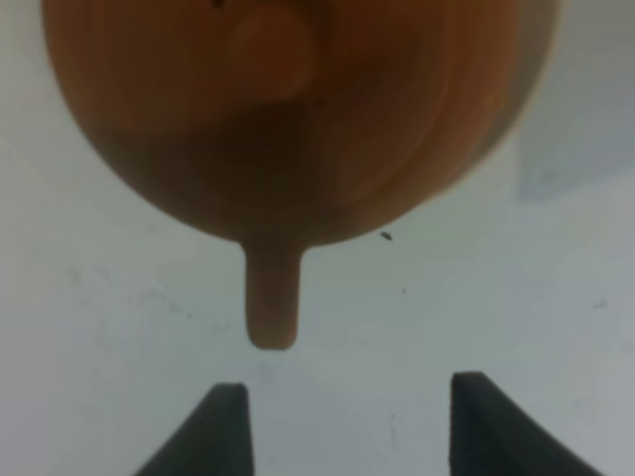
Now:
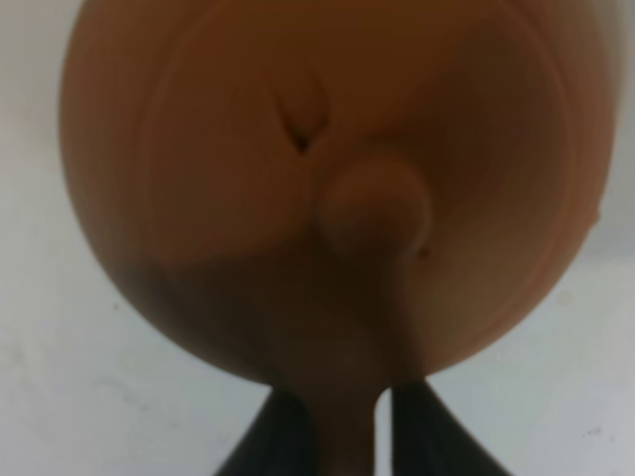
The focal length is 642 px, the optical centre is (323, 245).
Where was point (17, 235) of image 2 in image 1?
[60, 171]
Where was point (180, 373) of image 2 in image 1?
[211, 282]
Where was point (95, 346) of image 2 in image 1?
[138, 263]
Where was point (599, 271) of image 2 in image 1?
[579, 146]
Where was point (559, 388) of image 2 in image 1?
[558, 265]
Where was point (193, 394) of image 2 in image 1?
[226, 299]
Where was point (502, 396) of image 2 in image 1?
[503, 277]
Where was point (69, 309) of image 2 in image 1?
[111, 232]
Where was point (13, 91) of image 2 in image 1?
[38, 46]
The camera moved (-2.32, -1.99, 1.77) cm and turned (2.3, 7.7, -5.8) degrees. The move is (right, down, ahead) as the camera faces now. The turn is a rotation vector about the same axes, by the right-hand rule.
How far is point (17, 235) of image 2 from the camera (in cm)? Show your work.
Match in image 1: (60, 171)
Lens distortion: small
Corrected for the turn = (60, 171) rotated by (-2.3, -7.7, 5.8) degrees = (-37, 161)
Parallax in y = 161 - 235 = -74 px
Pixels from centre = 161 - 245 = -84 px
Depth = (focal length * move down - pixels from centre * move ahead) / parallax = (642 * (-1.99) - (-84) * 1.77) / (-74) = (-1277.58 - (-148.68)) / (-74) = -1128.9 / (-74) = 15.3 cm
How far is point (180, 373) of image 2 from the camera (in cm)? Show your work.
Match in image 1: (211, 282)
Lens distortion: small
Corrected for the turn = (211, 282) rotated by (-2.3, -7.7, 5.8) degrees = (114, 293)
Parallax in y = 293 - 373 = -80 px
Pixels from centre = 293 - 245 = 48 px
Depth = (focal length * move down - pixels from centre * move ahead) / parallax = (642 * (-1.99) - 48 * 1.77) / (-80) = (-1277.58 - 84.96) / (-80) = -1362.54 / (-80) = 17.0 cm
